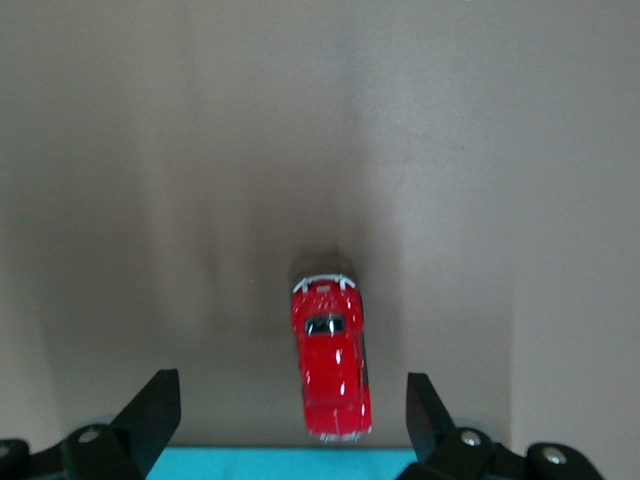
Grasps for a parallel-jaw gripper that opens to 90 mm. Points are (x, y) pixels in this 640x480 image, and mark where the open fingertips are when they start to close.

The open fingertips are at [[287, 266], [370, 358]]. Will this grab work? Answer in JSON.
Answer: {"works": false, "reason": "slips"}

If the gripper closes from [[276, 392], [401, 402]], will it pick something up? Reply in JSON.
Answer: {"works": true}

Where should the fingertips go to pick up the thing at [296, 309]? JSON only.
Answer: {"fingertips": [[287, 352], [378, 344]]}

